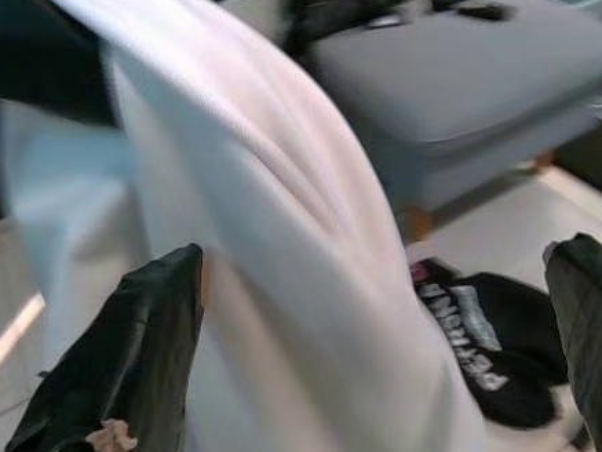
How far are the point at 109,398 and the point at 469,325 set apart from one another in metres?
0.898

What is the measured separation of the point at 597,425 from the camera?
0.279 ft

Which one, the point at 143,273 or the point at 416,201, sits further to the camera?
the point at 416,201

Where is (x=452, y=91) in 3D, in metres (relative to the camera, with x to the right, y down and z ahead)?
(0.246, -0.218, 0.874)

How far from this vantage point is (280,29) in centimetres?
91.3

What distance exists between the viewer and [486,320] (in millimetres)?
903

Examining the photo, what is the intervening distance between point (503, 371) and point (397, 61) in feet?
1.770

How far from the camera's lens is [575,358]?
9.3 centimetres

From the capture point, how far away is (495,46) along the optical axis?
94.3 centimetres

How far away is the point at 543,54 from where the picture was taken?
2.991 ft

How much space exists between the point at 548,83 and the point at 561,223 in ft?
1.021

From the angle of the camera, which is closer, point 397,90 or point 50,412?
point 50,412

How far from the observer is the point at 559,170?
3.822ft

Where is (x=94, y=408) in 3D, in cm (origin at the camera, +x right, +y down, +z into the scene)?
(-2.4, 2.2, 6.8)

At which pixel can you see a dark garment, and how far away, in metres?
[485, 336], 0.889 metres

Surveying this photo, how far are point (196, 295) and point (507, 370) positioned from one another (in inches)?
33.62

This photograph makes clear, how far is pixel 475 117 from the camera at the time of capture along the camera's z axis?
2.780ft
